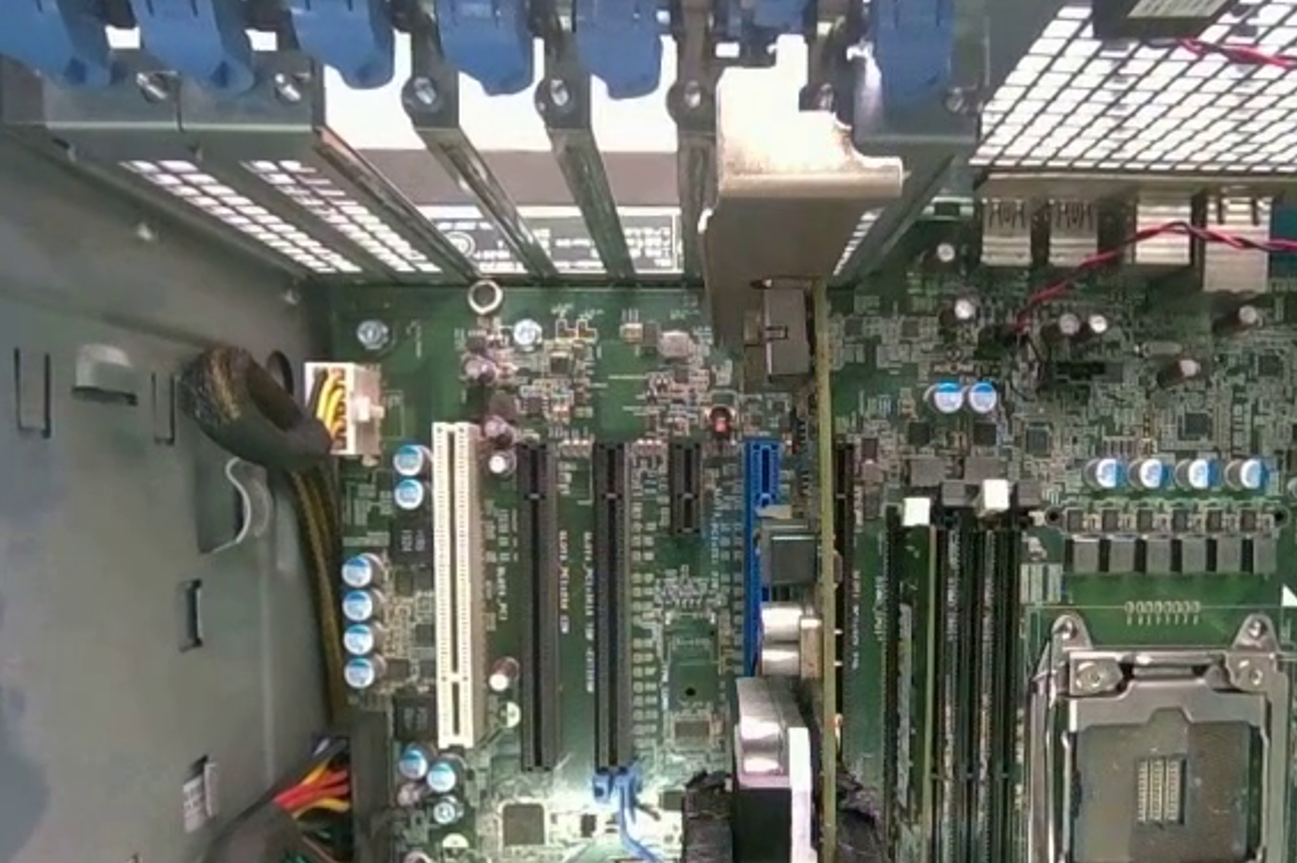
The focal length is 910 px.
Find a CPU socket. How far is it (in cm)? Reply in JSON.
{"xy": [1160, 747], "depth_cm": 25.8}
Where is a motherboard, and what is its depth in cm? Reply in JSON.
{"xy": [1098, 494], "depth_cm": 25.5}
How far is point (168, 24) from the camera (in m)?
0.123
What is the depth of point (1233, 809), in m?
0.260
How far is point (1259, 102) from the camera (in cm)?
17.3
